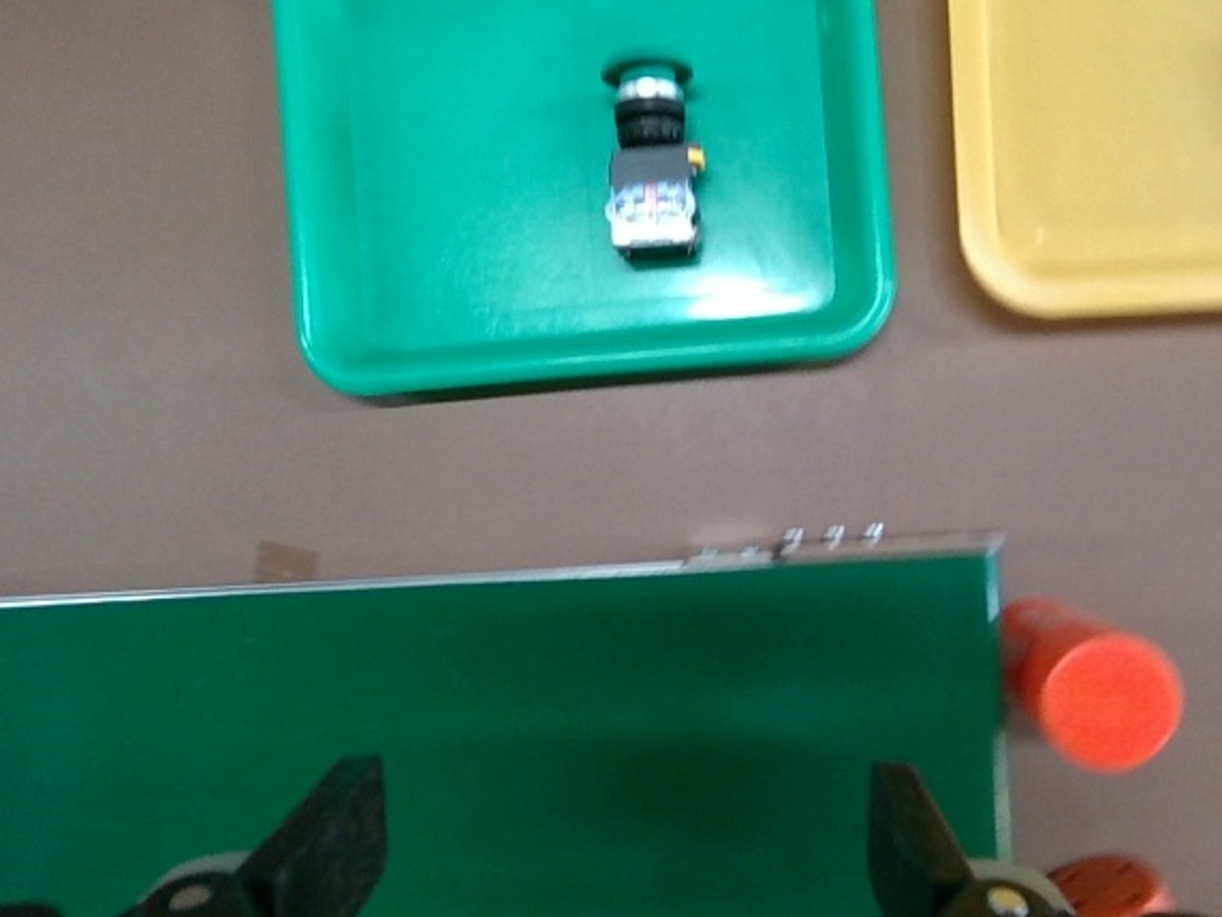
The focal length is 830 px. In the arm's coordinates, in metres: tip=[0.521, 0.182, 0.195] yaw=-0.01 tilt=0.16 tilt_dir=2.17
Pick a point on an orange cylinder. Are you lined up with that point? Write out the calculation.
Orange cylinder: at (1094, 682)
Spot straight below the gripper: (689, 653)
Offset right in the picture ~ 0.138 m
Offset up in the picture ~ -0.010 m
Picture right, in the arm's axes = (cos(yaw), sin(yaw)) = (cos(-0.01), sin(-0.01)) = (1.000, -0.010)
Picture up, in the arm's axes = (-sin(yaw), cos(yaw)) = (0.010, 1.000)
Move = offset right * picture right + offset up * picture up = 0.138 * (1.000, -0.010) + (-0.010) * (0.010, 1.000) = (0.138, -0.011) m
New position = tip + move = (0.521, 0.182) + (0.138, -0.011) = (0.659, 0.171) m
Length of the move = sqrt(0.138**2 + (-0.011)**2) = 0.138 m
Lined up (within 0.02 m)? 0.138 >= 0.02, so no
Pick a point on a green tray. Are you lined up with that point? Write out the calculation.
Green tray: at (449, 103)
Spot straight below the gripper: (689, 653)
Offset right in the picture ~ -0.110 m
Offset up in the picture ~ 0.234 m
Picture right, in the arm's axes = (cos(yaw), sin(yaw)) = (cos(-0.01), sin(-0.01)) = (1.000, -0.010)
Picture up, in the arm's axes = (-sin(yaw), cos(yaw)) = (0.010, 1.000)
Move = offset right * picture right + offset up * picture up = -0.110 * (1.000, -0.010) + 0.234 * (0.010, 1.000) = (-0.108, 0.235) m
New position = tip + move = (0.521, 0.182) + (-0.108, 0.235) = (0.413, 0.417) m
Length of the move = sqrt((-0.108)**2 + 0.235**2) = 0.259 m
Lined up (within 0.02 m)? 0.259 >= 0.02, so no
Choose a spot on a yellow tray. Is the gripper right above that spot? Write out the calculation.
Yellow tray: at (1141, 169)
Spot straight below the gripper: (689, 653)
Offset right in the picture ~ 0.190 m
Offset up in the picture ~ 0.191 m
Picture right, in the arm's axes = (cos(yaw), sin(yaw)) = (cos(-0.01), sin(-0.01)) = (1.000, -0.010)
Picture up, in the arm's axes = (-sin(yaw), cos(yaw)) = (0.010, 1.000)
Move = offset right * picture right + offset up * picture up = 0.190 * (1.000, -0.010) + 0.191 * (0.010, 1.000) = (0.192, 0.189) m
New position = tip + move = (0.521, 0.182) + (0.192, 0.189) = (0.713, 0.371) m
Length of the move = sqrt(0.192**2 + 0.189**2) = 0.269 m
Lined up (within 0.02 m)? 0.269 >= 0.02, so no
